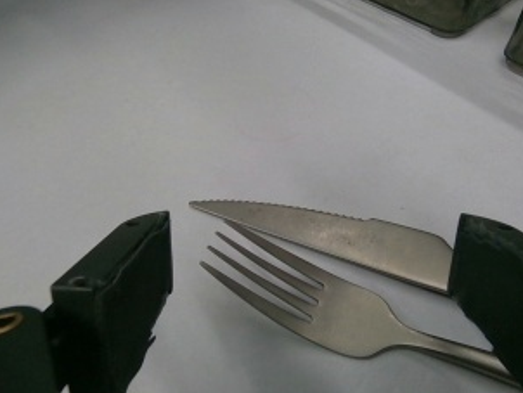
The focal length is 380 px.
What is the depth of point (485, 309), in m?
0.080
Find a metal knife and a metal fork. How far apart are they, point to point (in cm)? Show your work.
Metal knife: pixel (407, 253), depth ≈ 13.0 cm
Metal fork: pixel (348, 321), depth ≈ 12.0 cm
Gap in the image plane ≈ 3.0 cm
Depth gap = 13.0 - 12.0 = 1.0 cm
Total distance = √(gap in the image plane² + depth gap²) = √(3.0² + 1.0²) = 3.2 cm
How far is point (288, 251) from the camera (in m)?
0.137
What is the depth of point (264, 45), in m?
0.214
